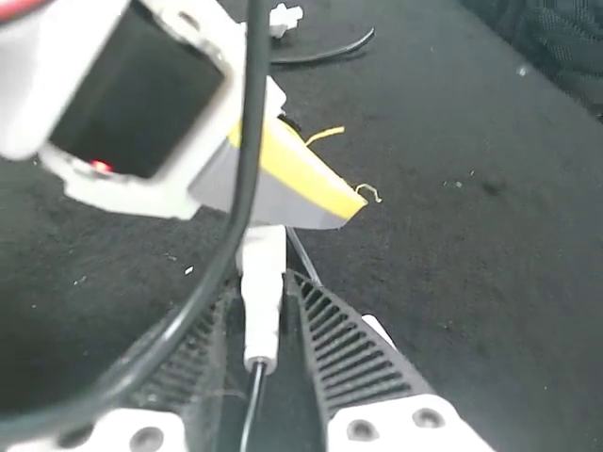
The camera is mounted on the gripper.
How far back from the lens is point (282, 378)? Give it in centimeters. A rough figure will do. I'd estimate 18 centimeters.
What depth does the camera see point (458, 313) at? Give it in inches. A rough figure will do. 9 inches, roughly.
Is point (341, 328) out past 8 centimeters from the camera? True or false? True.
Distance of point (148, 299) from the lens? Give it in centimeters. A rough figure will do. Approximately 19 centimeters.
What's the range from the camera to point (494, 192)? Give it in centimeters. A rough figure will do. Looks like 29 centimeters.
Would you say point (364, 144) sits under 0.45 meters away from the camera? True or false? True.
